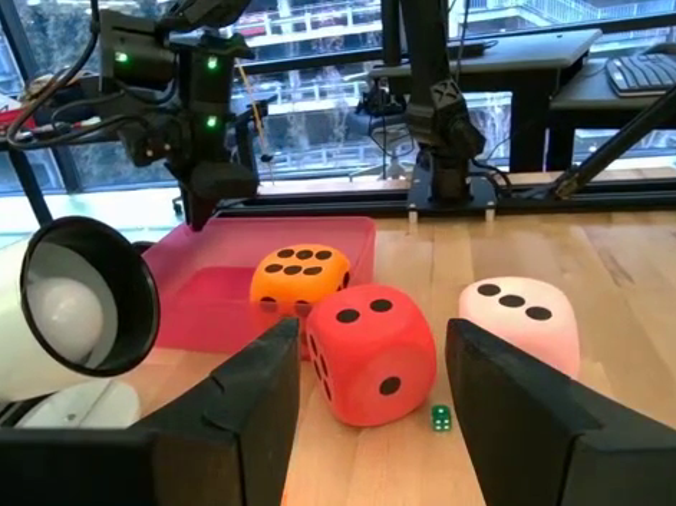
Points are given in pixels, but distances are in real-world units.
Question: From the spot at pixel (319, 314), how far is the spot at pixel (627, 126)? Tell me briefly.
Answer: The distance is about 54 cm.

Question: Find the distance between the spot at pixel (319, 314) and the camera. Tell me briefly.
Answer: Estimated at 38 cm.

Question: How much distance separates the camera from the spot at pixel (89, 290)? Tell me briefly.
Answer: Depth: 34 cm.

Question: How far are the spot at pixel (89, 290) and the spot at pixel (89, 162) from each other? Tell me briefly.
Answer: roughly 331 cm

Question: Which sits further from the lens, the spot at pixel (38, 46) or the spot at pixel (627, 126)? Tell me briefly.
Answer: The spot at pixel (38, 46) sits farther back.

